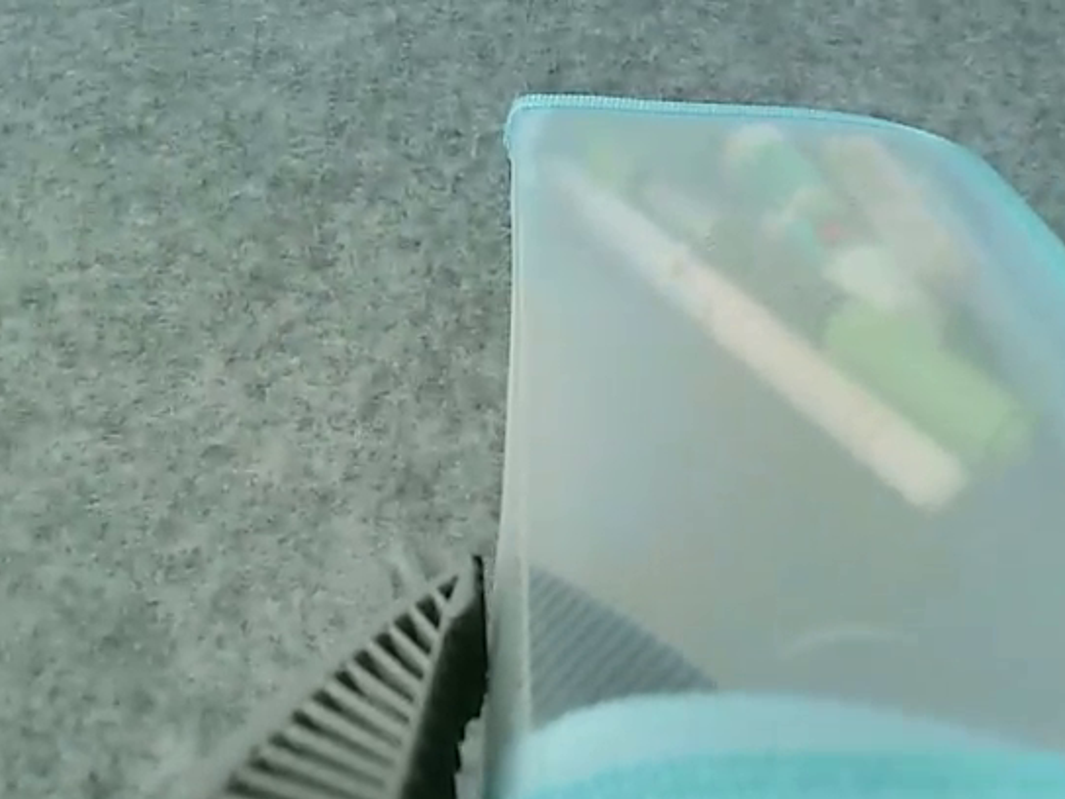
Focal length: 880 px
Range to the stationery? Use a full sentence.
In this image, the depth of the stationery is roughly 18.3 cm.
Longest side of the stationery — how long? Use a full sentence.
End to end, the stationery spans about 10.9 cm.
